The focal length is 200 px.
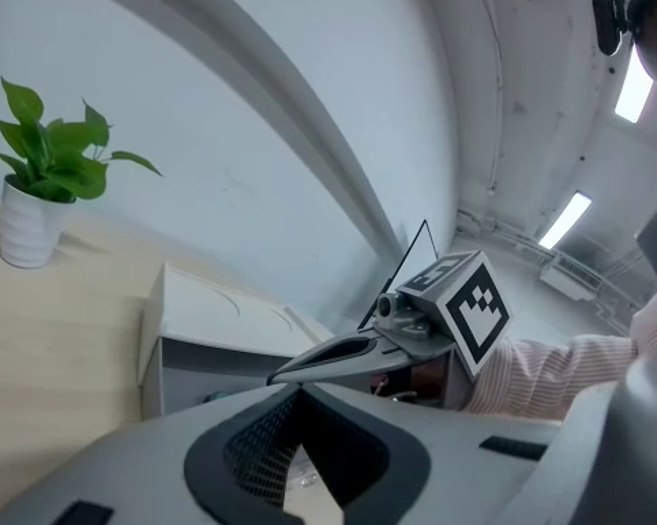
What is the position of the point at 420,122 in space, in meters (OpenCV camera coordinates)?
(0.702, -1.046, 1.351)

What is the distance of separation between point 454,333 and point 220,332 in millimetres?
209

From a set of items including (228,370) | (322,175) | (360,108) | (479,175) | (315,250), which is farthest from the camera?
(479,175)

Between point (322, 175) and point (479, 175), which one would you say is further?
point (479, 175)

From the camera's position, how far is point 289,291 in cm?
124.3

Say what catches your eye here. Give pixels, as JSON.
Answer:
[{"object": "striped sleeve", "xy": [548, 371]}]

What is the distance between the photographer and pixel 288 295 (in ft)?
4.090

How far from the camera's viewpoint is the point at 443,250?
3.574 metres

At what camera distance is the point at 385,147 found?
3.706 ft

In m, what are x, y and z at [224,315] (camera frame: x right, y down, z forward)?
(-0.127, 0.065, 0.227)

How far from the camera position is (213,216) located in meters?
0.729

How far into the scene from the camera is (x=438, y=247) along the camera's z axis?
123.09 inches

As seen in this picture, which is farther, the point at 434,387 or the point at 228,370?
the point at 228,370

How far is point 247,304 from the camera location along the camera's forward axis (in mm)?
303

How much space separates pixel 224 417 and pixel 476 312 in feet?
0.506

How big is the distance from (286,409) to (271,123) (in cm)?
95.2

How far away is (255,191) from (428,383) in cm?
88.8

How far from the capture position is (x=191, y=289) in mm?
227
